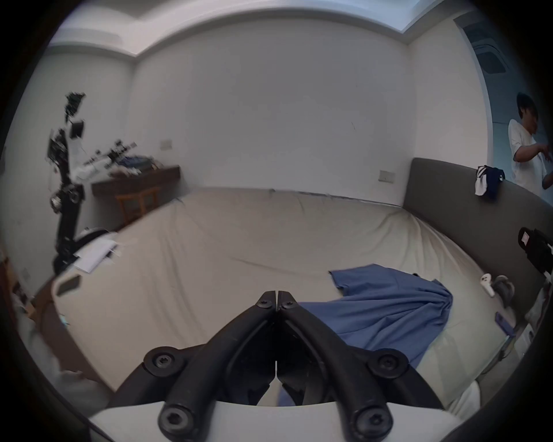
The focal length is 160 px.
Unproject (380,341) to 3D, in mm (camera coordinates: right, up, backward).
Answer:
(232, -268, -255)

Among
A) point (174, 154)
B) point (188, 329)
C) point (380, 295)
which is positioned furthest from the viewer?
point (174, 154)

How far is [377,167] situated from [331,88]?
2.625 ft

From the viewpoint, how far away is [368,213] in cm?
103.0

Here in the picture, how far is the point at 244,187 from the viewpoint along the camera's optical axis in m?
1.458

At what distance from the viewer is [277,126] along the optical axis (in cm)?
121.6

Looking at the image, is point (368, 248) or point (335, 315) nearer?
point (335, 315)

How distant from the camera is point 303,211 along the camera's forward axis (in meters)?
0.987

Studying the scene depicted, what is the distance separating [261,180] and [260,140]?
353 mm

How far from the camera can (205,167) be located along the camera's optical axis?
1416 mm

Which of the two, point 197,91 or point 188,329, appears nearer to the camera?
point 188,329

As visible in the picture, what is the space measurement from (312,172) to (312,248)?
91.4 centimetres

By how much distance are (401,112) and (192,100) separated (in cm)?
196.7

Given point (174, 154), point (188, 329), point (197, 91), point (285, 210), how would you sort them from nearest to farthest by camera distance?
point (188, 329), point (285, 210), point (197, 91), point (174, 154)

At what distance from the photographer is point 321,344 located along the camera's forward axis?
0.176ft

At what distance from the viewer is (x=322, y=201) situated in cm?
119.4

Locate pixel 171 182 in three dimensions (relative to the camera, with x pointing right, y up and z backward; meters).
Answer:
(-1.008, 0.377, -1.335)

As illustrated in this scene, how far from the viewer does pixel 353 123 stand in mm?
1127

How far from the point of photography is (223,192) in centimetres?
130.8

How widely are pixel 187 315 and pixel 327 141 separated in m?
1.422

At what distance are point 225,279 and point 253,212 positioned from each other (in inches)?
21.05

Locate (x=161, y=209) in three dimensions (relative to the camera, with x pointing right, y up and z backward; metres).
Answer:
(-0.755, 0.080, -0.902)

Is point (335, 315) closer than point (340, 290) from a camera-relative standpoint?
Yes
